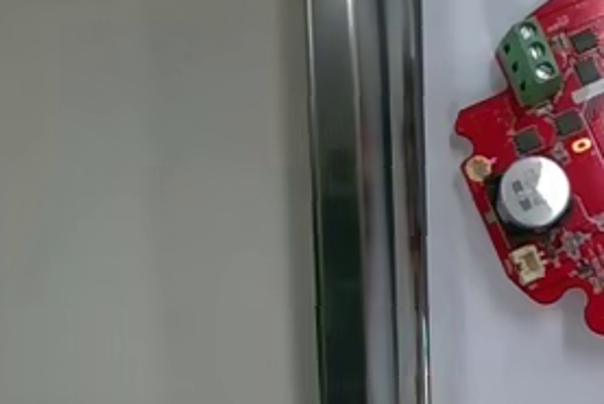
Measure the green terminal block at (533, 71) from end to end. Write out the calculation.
Actual span ≈ 1.8 cm
Edges: (512, 29), (547, 99)
Span in pixels = √((547 − 512)² + (99 − 29)²) = 78 px
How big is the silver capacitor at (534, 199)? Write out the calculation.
Actual span ≈ 1.7 cm
Edges: (534, 156), (534, 230)
Span in pixels = 230 − 156 = 74 px
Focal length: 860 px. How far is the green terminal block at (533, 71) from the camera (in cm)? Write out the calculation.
Depth = focal length × actual span ÷ span in pixels = 860 × 1.8 ÷ 78 = 19.8 cm
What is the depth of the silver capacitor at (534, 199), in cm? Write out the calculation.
Depth = focal length × actual span ÷ span in pixels = 860 × 1.7 ÷ 74 = 19.8 cm
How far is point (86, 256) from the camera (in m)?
0.22
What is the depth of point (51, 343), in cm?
21.9
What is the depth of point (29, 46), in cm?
21.1
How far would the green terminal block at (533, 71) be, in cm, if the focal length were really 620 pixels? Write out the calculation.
Depth = focal length × actual span ÷ span in pixels = 620 × 1.8 ÷ 78 = 14.3 cm
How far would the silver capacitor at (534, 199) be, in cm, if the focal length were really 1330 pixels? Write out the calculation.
Depth = focal length × actual span ÷ span in pixels = 1330 × 1.7 ÷ 74 = 30.6 cm
